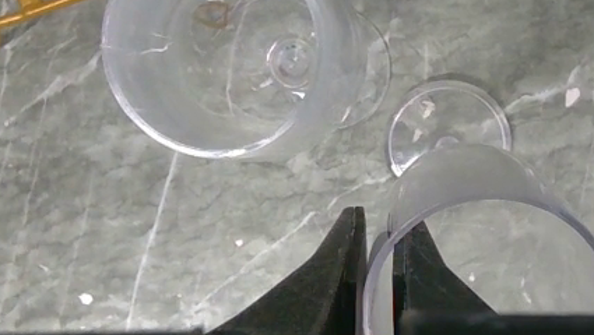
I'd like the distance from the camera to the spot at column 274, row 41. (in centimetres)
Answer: 33.6 centimetres
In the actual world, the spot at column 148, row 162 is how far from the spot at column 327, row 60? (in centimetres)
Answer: 22.0 centimetres
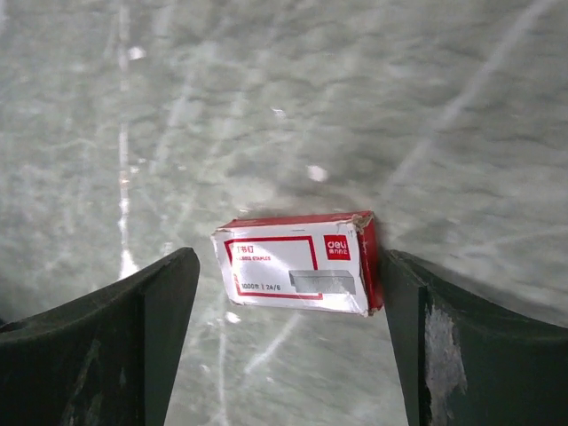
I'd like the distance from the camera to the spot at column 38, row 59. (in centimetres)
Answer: 23.3 centimetres
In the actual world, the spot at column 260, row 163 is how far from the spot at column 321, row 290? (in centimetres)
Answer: 6.1 centimetres
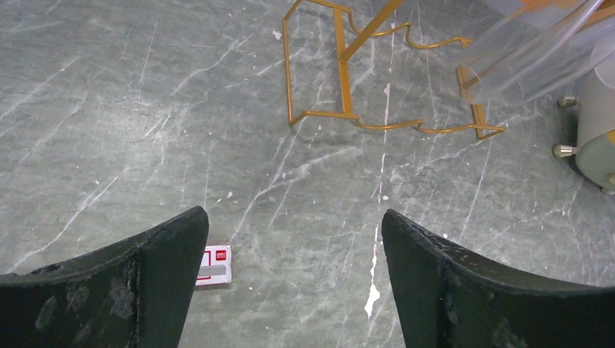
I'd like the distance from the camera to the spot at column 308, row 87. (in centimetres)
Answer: 41.0 centimetres
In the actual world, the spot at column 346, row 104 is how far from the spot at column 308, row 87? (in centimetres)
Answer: 6.5 centimetres
